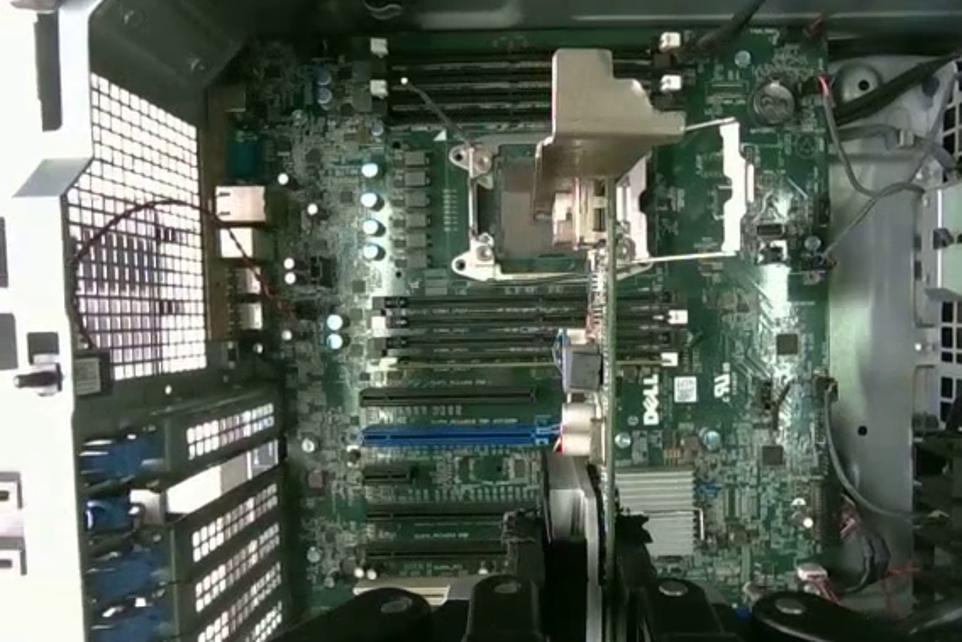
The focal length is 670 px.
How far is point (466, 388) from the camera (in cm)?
34.6
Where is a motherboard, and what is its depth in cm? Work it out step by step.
Location: (458, 344)
Edges: (275, 324), (825, 311)
Span in pixels = sqrt((825 - 275)^2 + (324 - 311)^2) = 550 px
Physical span ≈ 28.5 cm
Distance = focal length * physical span / span in pixels = 670 * 28.5 / 550 = 34.7 cm
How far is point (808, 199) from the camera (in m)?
0.342
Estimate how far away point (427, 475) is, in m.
0.350
